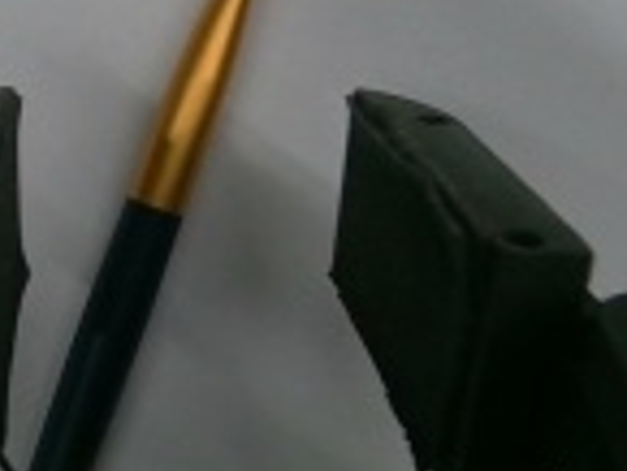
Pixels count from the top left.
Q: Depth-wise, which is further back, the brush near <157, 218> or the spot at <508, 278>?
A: brush near <157, 218>
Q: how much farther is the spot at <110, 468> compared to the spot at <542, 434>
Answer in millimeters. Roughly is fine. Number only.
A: 44
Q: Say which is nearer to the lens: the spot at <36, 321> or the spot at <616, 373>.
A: spot at <616, 373>
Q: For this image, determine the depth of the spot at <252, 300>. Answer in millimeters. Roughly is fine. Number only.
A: 128
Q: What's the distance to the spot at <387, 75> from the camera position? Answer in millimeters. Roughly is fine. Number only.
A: 127
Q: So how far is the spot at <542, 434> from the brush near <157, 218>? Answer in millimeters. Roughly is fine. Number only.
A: 53
